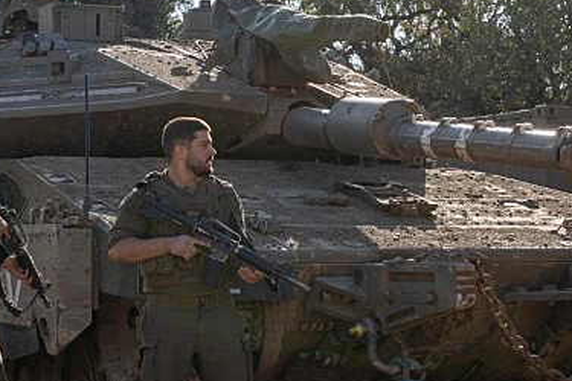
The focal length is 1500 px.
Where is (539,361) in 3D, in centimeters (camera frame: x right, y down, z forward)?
(119, 81, 709)

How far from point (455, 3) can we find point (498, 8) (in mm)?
2779

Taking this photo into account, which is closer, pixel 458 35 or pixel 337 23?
pixel 337 23

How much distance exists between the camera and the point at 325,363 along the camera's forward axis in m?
7.04

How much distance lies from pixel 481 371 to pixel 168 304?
98.4 inches

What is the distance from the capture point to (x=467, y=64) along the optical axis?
19187mm

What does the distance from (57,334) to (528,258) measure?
2332mm

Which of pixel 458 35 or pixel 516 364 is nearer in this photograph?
pixel 516 364

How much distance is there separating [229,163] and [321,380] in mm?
1703

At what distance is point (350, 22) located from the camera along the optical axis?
800 cm

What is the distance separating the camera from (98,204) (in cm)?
718

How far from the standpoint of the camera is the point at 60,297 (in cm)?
727

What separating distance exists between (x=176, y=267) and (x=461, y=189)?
11.0 feet

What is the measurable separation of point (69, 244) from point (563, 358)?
2.69 meters

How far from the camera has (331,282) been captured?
6665mm

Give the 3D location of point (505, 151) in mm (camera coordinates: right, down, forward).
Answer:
(1049, -185, 7197)

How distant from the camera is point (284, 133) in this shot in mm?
8747

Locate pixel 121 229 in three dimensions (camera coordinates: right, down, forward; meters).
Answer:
(-0.64, 0.15, 5.85)

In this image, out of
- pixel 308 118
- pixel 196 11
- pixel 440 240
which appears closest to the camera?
pixel 440 240

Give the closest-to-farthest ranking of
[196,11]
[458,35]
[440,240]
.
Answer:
[440,240], [196,11], [458,35]

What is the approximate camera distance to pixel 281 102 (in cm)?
877

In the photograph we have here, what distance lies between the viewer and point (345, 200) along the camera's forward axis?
780 cm
